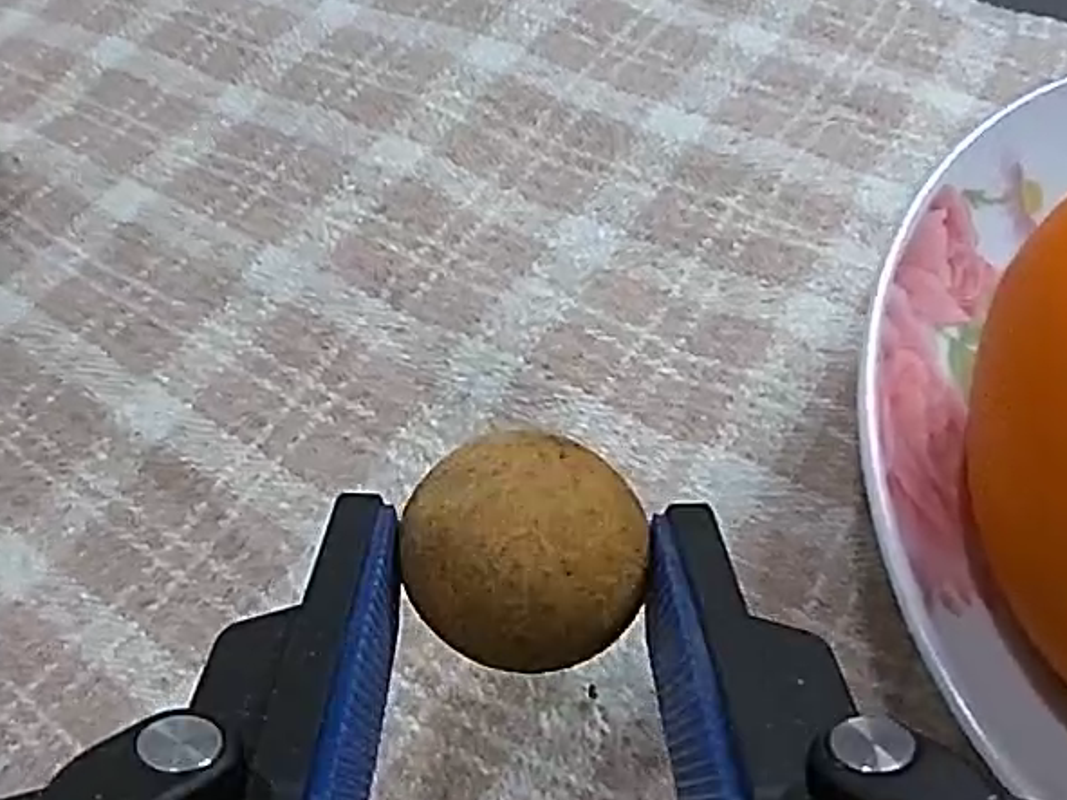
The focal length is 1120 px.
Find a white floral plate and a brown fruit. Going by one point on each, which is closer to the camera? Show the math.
White floral plate: pixel (1058, 143), depth ≈ 18.7 cm
Brown fruit: pixel (526, 549), depth ≈ 11.0 cm
Comparison: 11.0 < 18.7
Closer to the camera: brown fruit
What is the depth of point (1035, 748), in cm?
11.4
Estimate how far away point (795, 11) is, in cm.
26.7
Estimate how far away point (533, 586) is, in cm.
10.9
